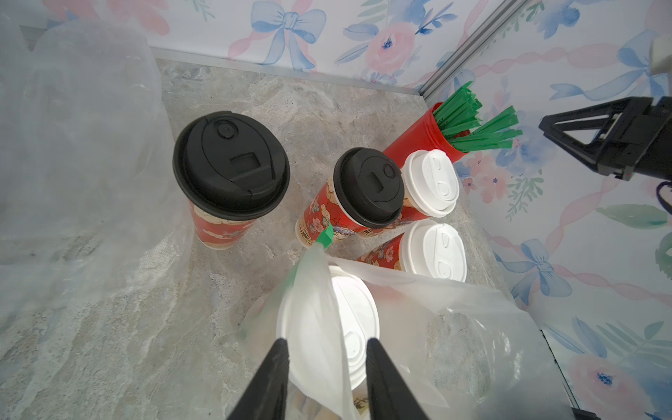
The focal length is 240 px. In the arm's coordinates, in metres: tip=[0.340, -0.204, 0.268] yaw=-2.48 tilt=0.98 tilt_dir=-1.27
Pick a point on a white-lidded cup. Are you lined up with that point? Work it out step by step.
White-lidded cup: at (358, 312)
Where the gripper would land if it went straight down: (240, 334)
Gap right in the image: about 0.066 m
Gap up in the image: about 0.017 m
Image right, in the arm's axes = (cos(yaw), sin(yaw)) = (cos(-2.48), sin(-2.48)) = (-0.789, -0.614)
Image up, in the arm's axes = (-sin(yaw), cos(yaw)) = (0.614, -0.789)
Move = gap right * image right + gap up * image up = 0.066 * (-0.789, -0.614) + 0.017 * (0.614, -0.789) = (-0.042, -0.054) m
Target = tip + move = (0.340, -0.204) + (-0.042, -0.054) = (0.298, -0.258) m
Length of the move = sqrt((-0.042)^2 + (-0.054)^2) = 0.068 m
Lined up (within 0.02 m)? 0.068 >= 0.02, so no
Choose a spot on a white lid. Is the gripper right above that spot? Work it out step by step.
White lid: at (432, 247)
Where the gripper would land if it went straight down: (240, 334)
Gap right in the image: about 0.158 m
Gap up in the image: about 0.079 m
Image right, in the arm's axes = (cos(yaw), sin(yaw)) = (cos(-2.48), sin(-2.48)) = (-0.789, -0.614)
Image up, in the arm's axes = (-sin(yaw), cos(yaw)) = (0.614, -0.789)
Move = gap right * image right + gap up * image up = 0.158 * (-0.789, -0.614) + 0.079 * (0.614, -0.789) = (-0.076, -0.159) m
Target = tip + move = (0.340, -0.204) + (-0.076, -0.159) = (0.264, -0.363) m
Length of the move = sqrt((-0.076)^2 + (-0.159)^2) = 0.176 m
Lined up (within 0.02 m)? 0.176 >= 0.02, so no
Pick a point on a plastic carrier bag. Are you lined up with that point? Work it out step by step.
Plastic carrier bag: at (96, 229)
Where the gripper would land if it went straight down: (240, 334)
Gap right in the image: about -0.170 m
Gap up in the image: about 0.103 m
Image right, in the arm's axes = (cos(yaw), sin(yaw)) = (cos(-2.48), sin(-2.48)) = (-0.789, -0.614)
Image up, in the arm's axes = (-sin(yaw), cos(yaw)) = (0.614, -0.789)
Move = gap right * image right + gap up * image up = -0.170 * (-0.789, -0.614) + 0.103 * (0.614, -0.789) = (0.197, 0.023) m
Target = tip + move = (0.340, -0.204) + (0.197, 0.023) = (0.537, -0.181) m
Length of the move = sqrt(0.197^2 + 0.023^2) = 0.198 m
Lined up (within 0.02 m)? 0.198 >= 0.02, so no
